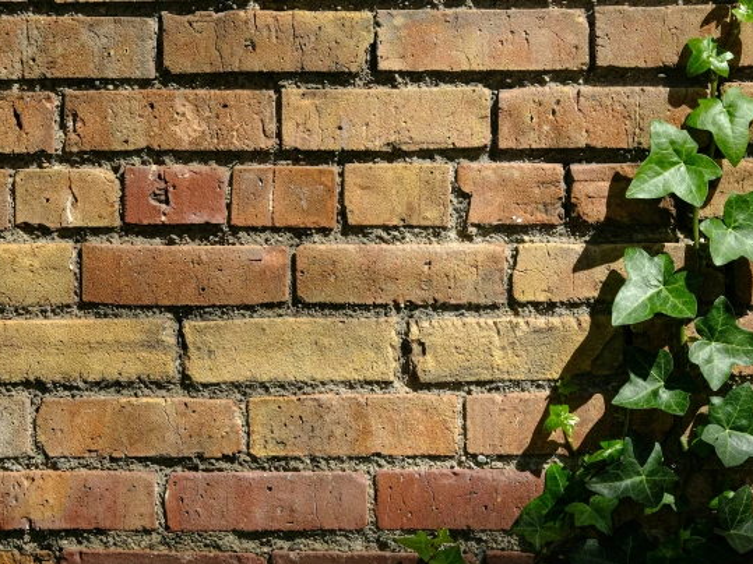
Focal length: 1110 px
1. What distance separates the yellow brick near (x=291, y=349) from the camera?
1.070 meters
2. Give me the range from the camera to the large ivy leaf near (x=724, y=345).
1.040 meters
3. Would you say the surface at (x=442, y=231) sits under 2 meters away from the camera? Reply YES or NO.
YES
4. How far away from the viewer does the surface at (x=414, y=222) sit?
1.069 meters
5. How far off is the surface at (x=545, y=391) from whoever took this picture?
1.069 meters
6. What depth would a depth sensor at the camera report for the surface at (x=235, y=355)?
1.071 meters
